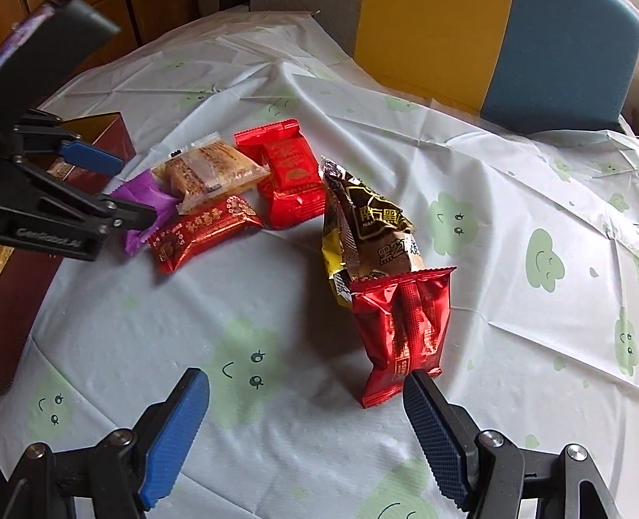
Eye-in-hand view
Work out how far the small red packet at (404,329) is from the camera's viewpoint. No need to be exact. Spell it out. one hundred forty-nine millimetres
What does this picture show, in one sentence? It shows robot grippers around a handful of colourful wrapped snacks on a pale patterned covering.
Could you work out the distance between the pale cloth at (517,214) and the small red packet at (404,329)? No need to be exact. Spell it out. one hundred ninety-two millimetres
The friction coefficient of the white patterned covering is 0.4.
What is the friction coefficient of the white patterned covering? The covering's friction coefficient is 0.4.
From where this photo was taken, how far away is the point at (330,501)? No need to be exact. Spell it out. one hundred thirty-five millimetres
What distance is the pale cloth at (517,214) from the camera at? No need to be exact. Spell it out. two hundred fifty-four millimetres
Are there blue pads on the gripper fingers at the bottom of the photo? Yes, both of those fingers have blue pads.
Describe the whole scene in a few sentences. Several shiny wrapped snacks in red, purple, gold and clear packaging lie in two groups on a white sheet printed with green smiling faces. Black gripper fingers with blue pads reach in from the bottom edge, and another black gripper is at the left near a dark red box. A yellow and blue surface is visible at the back.
